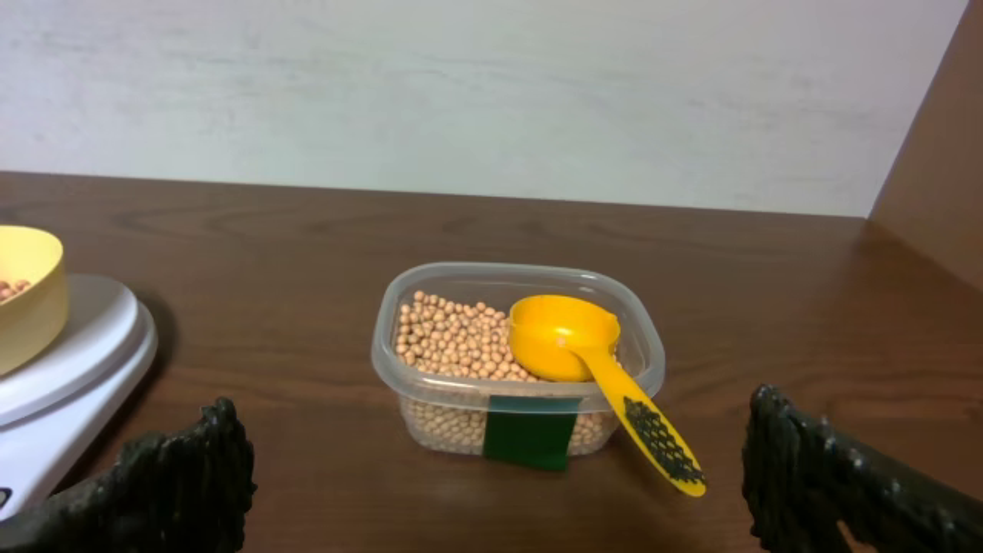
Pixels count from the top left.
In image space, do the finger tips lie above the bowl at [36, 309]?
no
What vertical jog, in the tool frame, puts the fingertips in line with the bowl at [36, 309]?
down 56 mm
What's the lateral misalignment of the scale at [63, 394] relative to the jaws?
left 229 mm
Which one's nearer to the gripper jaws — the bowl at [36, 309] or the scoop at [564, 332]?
the scoop
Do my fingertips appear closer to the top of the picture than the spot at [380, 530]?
yes
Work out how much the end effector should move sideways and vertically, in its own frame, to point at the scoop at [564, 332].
right 43 mm; down 76 mm
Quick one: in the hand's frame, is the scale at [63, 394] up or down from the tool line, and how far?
down 98 mm
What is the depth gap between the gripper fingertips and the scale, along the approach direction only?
142 mm
